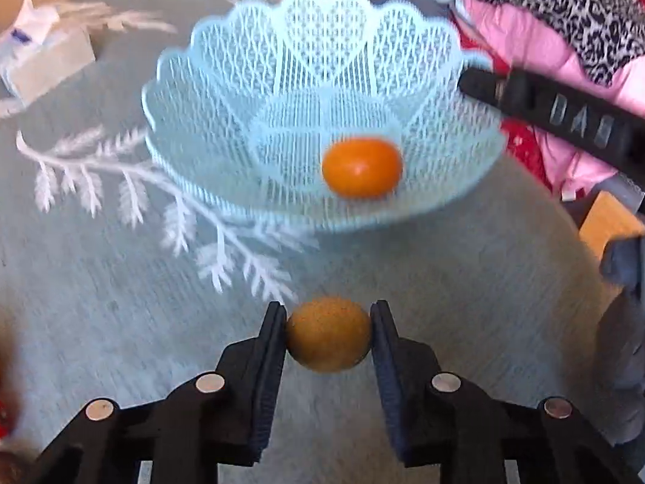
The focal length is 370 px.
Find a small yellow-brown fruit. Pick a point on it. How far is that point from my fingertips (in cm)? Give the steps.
Where the fingertips would meet: pixel (326, 314), depth ≈ 13.1 cm
Small yellow-brown fruit: pixel (329, 334), depth ≈ 10.3 cm
Ahead = object depth − fingertip depth = 10.3 − 13.1 = -2.8 cm
Right of the fingertips ≈ 0.1 cm
Down from the fingertips ≈ -0.1 cm
Straight-line distance = √(ahead² + right² + down²) = √((-2.8)² + 0.1² + (-0.1)²) = 2.8 cm
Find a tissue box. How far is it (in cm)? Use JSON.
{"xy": [41, 51], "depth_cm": 23.9}
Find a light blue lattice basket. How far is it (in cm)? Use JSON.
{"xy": [223, 108], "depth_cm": 24.4}
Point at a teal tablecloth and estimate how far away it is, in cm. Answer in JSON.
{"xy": [90, 278], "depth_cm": 17.1}
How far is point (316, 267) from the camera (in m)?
0.192
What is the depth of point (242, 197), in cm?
19.0
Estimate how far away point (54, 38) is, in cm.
24.6
